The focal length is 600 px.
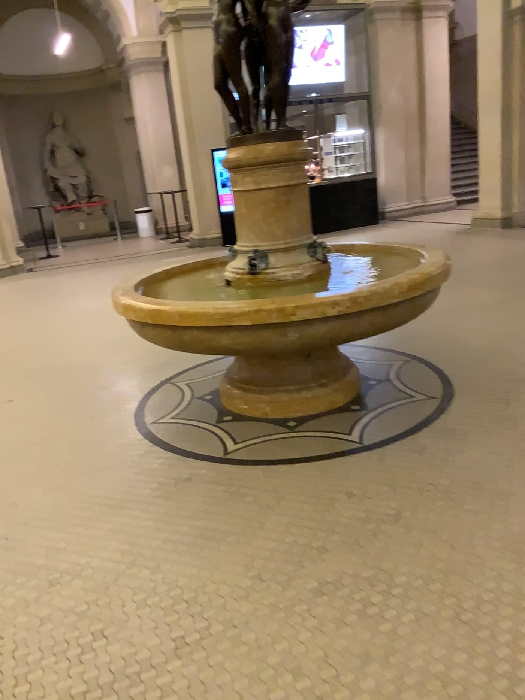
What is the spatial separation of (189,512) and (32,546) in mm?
647

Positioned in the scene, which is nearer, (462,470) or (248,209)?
(462,470)

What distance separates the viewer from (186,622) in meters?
1.93

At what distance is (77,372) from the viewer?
460 cm

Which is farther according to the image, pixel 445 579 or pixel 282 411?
pixel 282 411

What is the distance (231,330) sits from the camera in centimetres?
273

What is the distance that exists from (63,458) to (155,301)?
979mm

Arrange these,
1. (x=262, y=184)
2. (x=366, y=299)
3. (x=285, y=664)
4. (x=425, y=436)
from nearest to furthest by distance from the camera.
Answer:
(x=285, y=664) < (x=366, y=299) < (x=425, y=436) < (x=262, y=184)

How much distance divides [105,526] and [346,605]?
1.10 metres

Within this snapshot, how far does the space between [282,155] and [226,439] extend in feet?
5.12

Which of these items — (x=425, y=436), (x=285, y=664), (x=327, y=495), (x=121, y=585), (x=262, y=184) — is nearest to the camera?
(x=285, y=664)

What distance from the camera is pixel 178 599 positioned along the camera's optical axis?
2039 mm

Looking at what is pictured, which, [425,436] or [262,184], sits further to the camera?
[262,184]

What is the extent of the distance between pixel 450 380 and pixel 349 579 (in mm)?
1909

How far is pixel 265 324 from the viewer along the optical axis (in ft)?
8.80

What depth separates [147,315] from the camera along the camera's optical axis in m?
2.92

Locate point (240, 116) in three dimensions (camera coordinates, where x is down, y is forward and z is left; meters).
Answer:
(-1.30, 3.31, 0.12)

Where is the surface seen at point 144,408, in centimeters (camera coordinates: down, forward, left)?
(37, 373, 74)

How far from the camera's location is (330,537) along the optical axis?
2.28 m

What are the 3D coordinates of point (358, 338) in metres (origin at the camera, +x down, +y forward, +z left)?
(-0.06, 2.87, -0.46)

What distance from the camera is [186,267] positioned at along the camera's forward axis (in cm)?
421

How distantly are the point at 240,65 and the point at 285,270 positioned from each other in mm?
1104

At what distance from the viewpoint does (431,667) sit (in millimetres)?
1667
